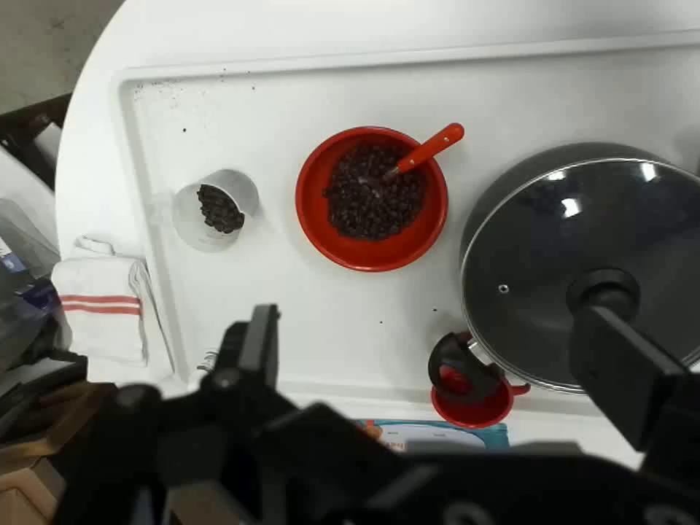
Question: What distance separates the spot at pixel (339,141) from the camera (centimeters)? Digits only.
Answer: 58.4

Question: Say the depth of the spot at pixel (628,189). (in centimeters) Digits only.
Answer: 47.9

Question: Which would the camera see as farther away: the red-handled spoon or the spot at pixel (227,419)?
Answer: red-handled spoon

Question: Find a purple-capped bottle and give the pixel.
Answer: Not in frame.

